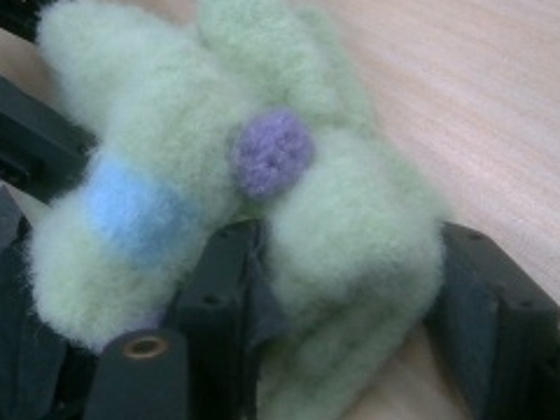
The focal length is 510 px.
* **the spot at pixel (227, 68) distance from lens:** 99 millimeters.
* **the spot at pixel (376, 185) / the spot at pixel (304, 92) distance:** 25 millimeters.
* **the spot at pixel (323, 295) depth value:** 82 millimeters.
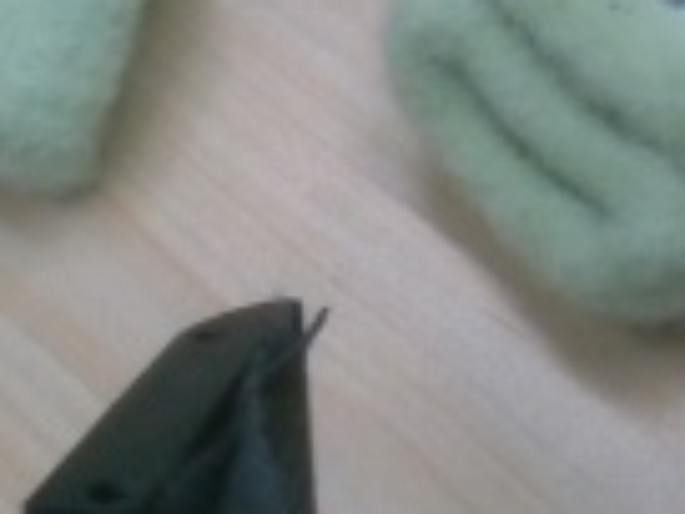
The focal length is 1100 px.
* **the spot at pixel (57, 219) distance from lens:** 171 millimeters.
* **the spot at pixel (153, 163) / the spot at pixel (334, 123) distance:** 28 millimeters.
* **the spot at pixel (551, 279) depth value:** 138 millimeters.
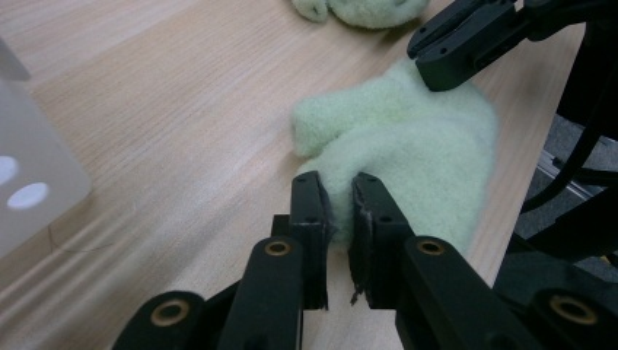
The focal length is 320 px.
* **the spot at pixel (91, 67) distance from lens:** 131 millimeters.
* **the spot at pixel (350, 290) / the spot at pixel (228, 153) distance:** 71 millimeters.
* **the spot at pixel (223, 114) depth value:** 136 millimeters.
